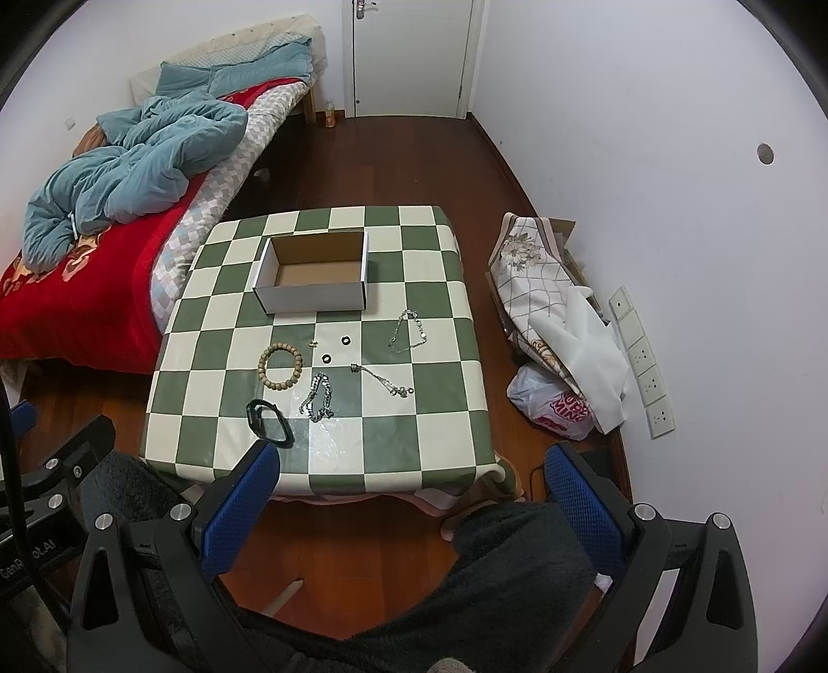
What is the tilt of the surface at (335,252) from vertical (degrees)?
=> 4
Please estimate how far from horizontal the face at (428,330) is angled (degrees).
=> 0
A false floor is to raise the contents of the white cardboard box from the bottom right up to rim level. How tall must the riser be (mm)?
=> 67
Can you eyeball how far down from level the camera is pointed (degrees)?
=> 58
